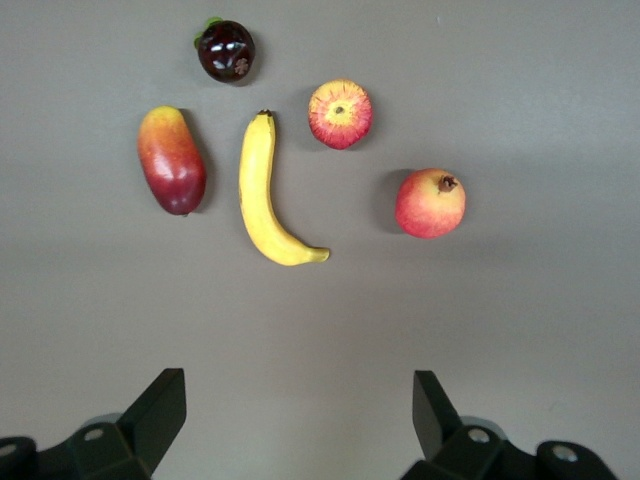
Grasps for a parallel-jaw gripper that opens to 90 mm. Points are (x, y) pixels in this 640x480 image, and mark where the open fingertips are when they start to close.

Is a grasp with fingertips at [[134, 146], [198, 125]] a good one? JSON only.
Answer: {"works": true}

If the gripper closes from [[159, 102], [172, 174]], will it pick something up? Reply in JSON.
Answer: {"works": false, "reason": "finger_hits_object"}

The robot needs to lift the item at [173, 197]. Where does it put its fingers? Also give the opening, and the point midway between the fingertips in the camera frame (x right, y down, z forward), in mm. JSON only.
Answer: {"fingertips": [[137, 161], [206, 140]], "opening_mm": 86, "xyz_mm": [-175, -107, 445]}

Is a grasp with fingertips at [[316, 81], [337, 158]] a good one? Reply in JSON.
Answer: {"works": true}

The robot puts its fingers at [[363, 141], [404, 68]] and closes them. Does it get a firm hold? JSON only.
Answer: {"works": false, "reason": "finger_hits_object"}

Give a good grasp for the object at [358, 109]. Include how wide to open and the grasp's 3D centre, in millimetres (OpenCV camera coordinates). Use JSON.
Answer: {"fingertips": [[301, 100], [376, 132]], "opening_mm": 89, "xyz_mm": [17, -140, 426]}

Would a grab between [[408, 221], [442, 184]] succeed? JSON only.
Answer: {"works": false, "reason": "too_narrow"}

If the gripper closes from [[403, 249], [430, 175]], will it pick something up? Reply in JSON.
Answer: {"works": false, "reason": "finger_hits_object"}

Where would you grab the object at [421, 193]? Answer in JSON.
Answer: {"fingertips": [[404, 236], [451, 170]]}

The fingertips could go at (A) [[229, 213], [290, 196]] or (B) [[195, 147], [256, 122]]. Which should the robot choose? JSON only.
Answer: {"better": "A", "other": "finger_hits_object"}

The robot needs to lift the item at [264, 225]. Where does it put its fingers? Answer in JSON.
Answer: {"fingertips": [[237, 212], [281, 194]]}

